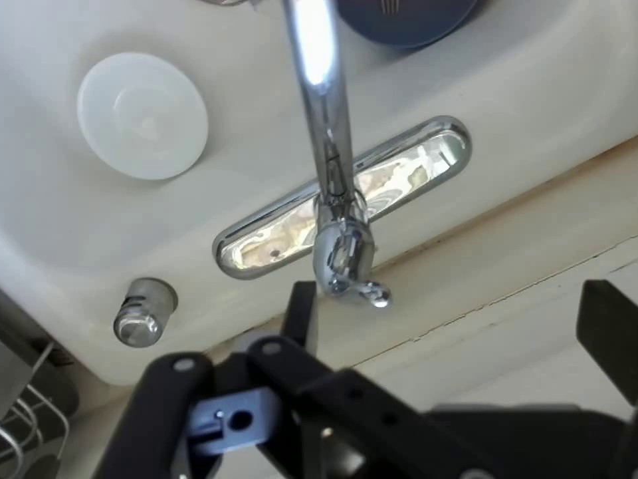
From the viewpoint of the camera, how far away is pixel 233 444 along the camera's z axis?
115mm

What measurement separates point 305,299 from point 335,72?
17.7 centimetres

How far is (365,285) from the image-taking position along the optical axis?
0.851ft

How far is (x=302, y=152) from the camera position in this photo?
0.44 m

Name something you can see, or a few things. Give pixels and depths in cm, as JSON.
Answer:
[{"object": "curved chrome tap nozzle", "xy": [327, 120], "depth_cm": 30.8}]

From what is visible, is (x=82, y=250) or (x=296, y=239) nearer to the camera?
(x=296, y=239)

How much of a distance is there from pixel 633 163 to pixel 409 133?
201mm

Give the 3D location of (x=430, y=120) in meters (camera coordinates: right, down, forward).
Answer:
(0.096, -0.101, 0.410)

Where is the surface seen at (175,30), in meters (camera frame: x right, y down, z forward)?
(-0.157, -0.230, 0.554)

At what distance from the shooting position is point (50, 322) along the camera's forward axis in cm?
48.8

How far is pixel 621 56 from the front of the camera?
38.3 centimetres

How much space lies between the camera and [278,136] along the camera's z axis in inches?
21.27

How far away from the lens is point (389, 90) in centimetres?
47.2

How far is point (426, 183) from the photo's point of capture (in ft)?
1.40

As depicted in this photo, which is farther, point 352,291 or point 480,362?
point 480,362

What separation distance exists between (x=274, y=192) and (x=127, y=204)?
0.21m

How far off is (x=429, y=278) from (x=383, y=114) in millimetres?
151

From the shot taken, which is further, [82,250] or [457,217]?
[82,250]
